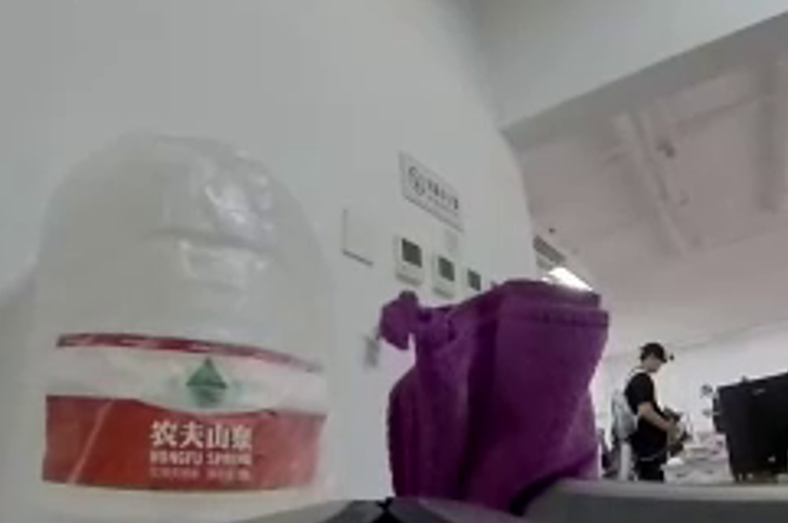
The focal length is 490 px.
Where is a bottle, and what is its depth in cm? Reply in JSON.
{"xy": [188, 331], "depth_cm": 31.5}
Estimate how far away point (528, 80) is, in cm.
175.7
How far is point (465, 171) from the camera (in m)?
1.385
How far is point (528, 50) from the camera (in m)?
1.795
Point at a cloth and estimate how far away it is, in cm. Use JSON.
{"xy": [485, 387], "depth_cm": 12.2}
